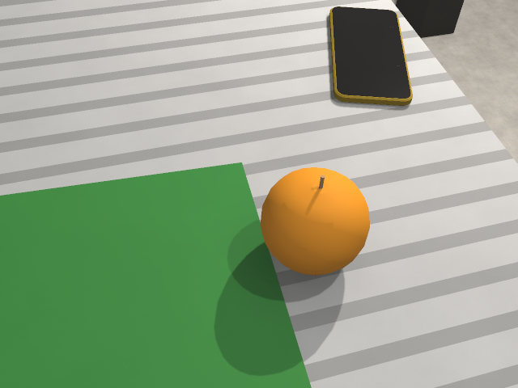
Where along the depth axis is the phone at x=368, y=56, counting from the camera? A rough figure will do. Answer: 62 centimeters
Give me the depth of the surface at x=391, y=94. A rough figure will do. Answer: 58 centimeters
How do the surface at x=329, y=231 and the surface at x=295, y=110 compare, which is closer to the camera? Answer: the surface at x=329, y=231
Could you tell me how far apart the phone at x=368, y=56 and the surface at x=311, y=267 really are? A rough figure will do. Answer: 28 centimeters
